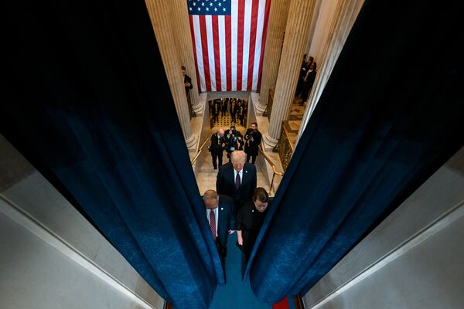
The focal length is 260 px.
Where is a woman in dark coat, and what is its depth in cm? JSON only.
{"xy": [251, 221], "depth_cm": 424.6}
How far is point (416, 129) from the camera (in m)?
2.03
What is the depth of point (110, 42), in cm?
188.6
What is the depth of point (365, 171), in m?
2.31
